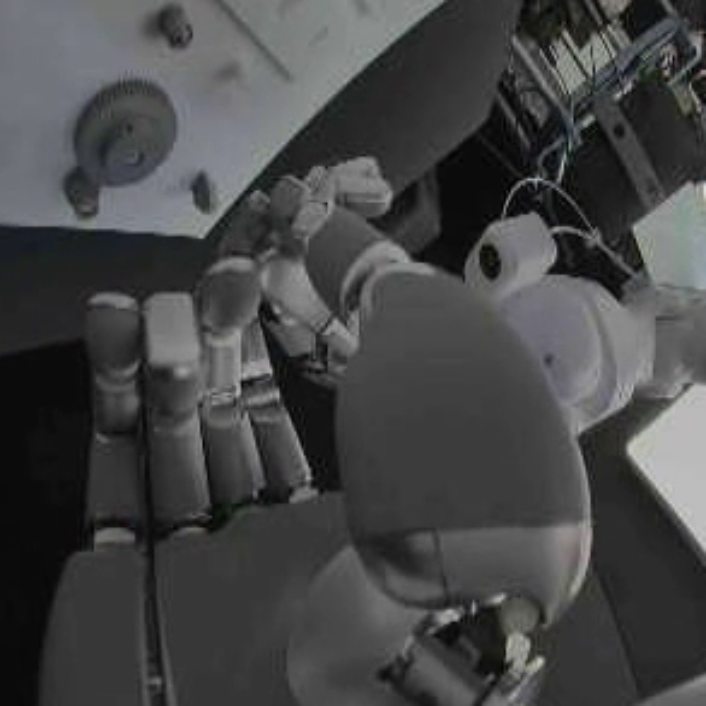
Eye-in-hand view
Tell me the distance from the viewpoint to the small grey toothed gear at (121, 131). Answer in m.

0.124 m

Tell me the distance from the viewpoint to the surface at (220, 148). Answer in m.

0.216 m

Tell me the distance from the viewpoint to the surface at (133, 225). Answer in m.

0.221 m

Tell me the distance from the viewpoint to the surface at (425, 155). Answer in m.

0.549 m

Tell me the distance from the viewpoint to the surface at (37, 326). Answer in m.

0.229 m

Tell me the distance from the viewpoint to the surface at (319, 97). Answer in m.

0.238 m

